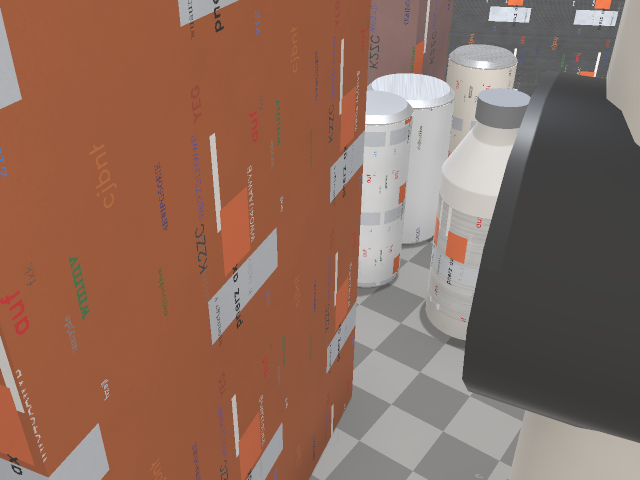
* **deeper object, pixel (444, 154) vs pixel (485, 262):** pixel (444, 154)
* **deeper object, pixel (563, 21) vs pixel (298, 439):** pixel (563, 21)
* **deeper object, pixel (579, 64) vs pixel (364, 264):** pixel (579, 64)
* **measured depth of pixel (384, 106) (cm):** 43.8
